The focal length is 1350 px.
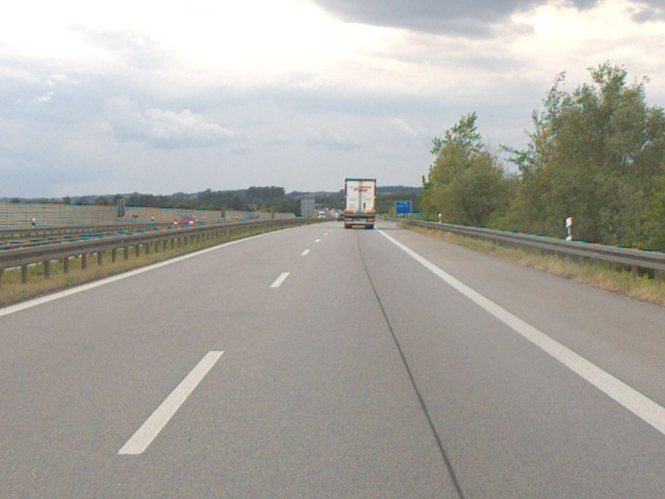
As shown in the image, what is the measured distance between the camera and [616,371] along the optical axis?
12738mm

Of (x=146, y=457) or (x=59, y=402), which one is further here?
(x=59, y=402)

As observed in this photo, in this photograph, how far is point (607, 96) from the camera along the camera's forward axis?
4654 cm

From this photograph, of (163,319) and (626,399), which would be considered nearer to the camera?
(626,399)

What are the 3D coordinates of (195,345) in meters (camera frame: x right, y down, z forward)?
(-1.50, 1.00, 14.99)

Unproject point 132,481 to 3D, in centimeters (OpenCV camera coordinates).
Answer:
(-111, 123, 764)

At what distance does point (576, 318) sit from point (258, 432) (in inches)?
410

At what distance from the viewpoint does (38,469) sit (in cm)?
795

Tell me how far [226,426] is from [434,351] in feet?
17.2

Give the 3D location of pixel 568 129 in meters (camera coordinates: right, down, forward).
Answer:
(8.08, -3.92, 46.07)

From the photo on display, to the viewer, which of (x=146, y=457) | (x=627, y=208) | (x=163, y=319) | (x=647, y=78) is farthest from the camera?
(x=647, y=78)

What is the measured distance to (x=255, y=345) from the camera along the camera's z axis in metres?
14.9

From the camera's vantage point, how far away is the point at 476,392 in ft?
37.0

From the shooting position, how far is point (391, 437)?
900cm

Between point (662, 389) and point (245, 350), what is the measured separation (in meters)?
4.80

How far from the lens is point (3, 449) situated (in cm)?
862

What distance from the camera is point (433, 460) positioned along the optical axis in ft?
26.9

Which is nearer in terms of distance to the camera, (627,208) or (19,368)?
(19,368)

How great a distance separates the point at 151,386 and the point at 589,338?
6.44 m

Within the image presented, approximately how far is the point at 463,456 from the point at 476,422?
1.38 meters

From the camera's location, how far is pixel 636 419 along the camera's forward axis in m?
9.86

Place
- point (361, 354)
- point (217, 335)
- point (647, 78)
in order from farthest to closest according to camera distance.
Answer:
point (647, 78), point (217, 335), point (361, 354)

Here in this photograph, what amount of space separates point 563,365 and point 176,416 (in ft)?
15.6
